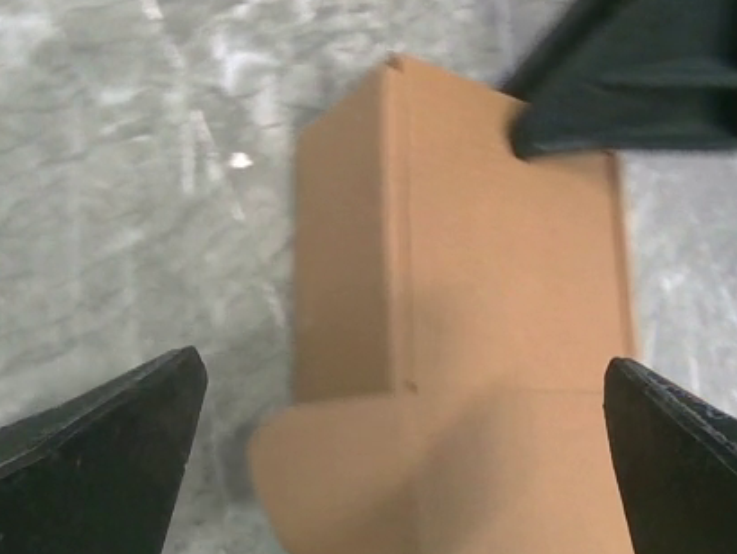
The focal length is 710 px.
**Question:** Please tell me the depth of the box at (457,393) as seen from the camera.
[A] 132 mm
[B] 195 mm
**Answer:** [B] 195 mm

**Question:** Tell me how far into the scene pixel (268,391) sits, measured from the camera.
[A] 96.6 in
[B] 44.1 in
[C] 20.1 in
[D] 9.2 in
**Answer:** [D] 9.2 in

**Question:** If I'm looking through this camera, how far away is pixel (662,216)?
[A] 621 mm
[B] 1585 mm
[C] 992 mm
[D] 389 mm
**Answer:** [D] 389 mm

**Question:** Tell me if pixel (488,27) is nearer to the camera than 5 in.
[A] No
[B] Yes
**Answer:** [A] No

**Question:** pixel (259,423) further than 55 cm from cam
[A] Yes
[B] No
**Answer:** [B] No

